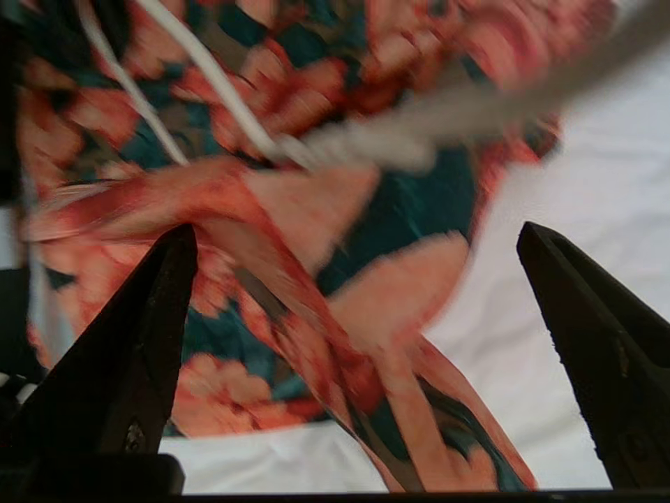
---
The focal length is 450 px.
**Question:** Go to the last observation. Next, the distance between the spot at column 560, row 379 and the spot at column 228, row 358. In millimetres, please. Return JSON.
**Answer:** {"value_mm": 333}

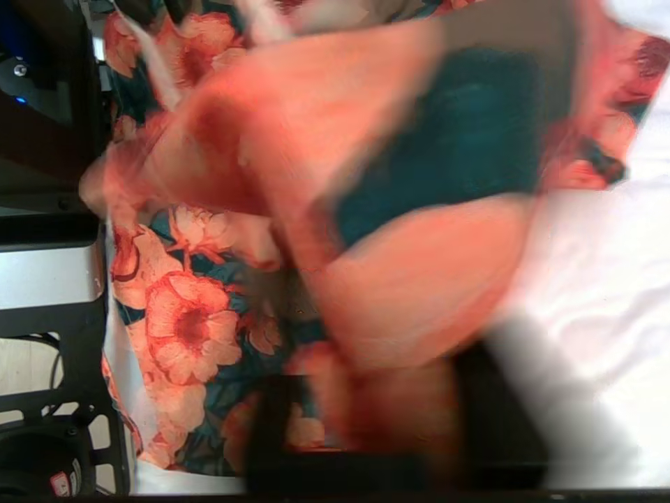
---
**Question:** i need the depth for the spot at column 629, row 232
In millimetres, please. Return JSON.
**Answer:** {"value_mm": 395}

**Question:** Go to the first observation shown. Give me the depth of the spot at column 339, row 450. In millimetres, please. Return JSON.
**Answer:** {"value_mm": 443}

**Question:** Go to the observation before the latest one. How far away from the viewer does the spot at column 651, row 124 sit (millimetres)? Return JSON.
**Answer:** {"value_mm": 431}

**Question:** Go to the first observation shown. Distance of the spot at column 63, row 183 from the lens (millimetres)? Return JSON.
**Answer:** {"value_mm": 385}

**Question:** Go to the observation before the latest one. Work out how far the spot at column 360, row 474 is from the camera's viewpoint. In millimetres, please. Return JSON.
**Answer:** {"value_mm": 449}

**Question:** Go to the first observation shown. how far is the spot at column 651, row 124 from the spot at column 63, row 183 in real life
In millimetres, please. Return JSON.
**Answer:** {"value_mm": 544}

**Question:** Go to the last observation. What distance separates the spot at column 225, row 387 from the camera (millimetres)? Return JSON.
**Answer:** {"value_mm": 419}

